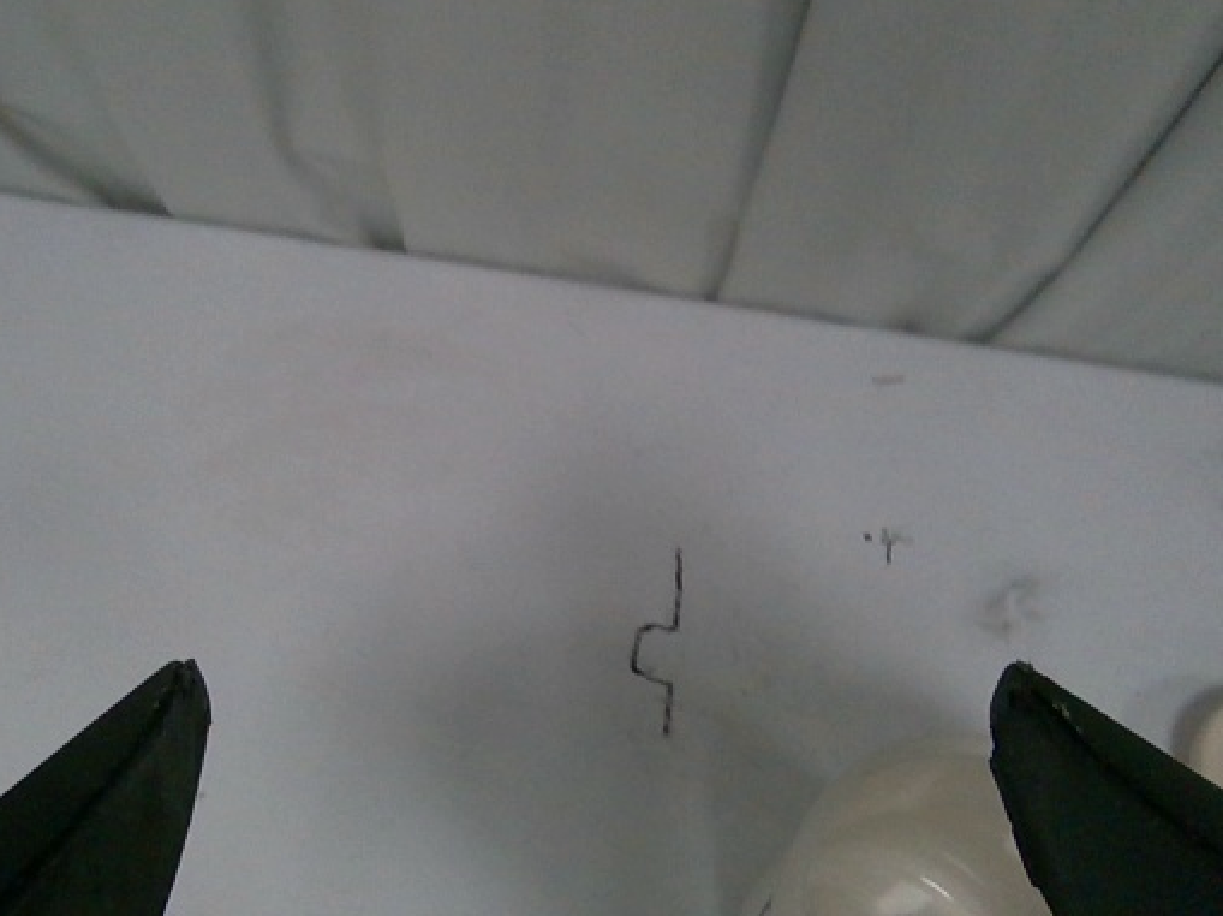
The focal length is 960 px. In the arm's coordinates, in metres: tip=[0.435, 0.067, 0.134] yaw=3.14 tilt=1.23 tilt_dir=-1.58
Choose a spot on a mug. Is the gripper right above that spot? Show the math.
Mug: at (902, 914)
Where the gripper would land: below the picture
Error right in the picture ~ 0.119 m
Error up in the picture ~ 0.033 m
Picture right, in the arm's axes = (cos(yaw), sin(yaw)) = (cos(3.14), sin(3.14)) = (-1.000, 0.002)
Picture up, in the arm's axes = (-sin(yaw), cos(yaw)) = (-0.002, -1.000)
Move = error right * picture right + error up * picture up = 0.119 * (-1.000, 0.002) + 0.033 * (-0.002, -1.000) = (-0.119, -0.033) m
New position = tip + move = (0.435, 0.067) + (-0.119, -0.033) = (0.316, 0.034) m
Length of the move = sqrt((-0.119)**2 + (-0.033)**2) = 0.123 m
Lined up (within 0.02 m)? 0.123 >= 0.02, so no
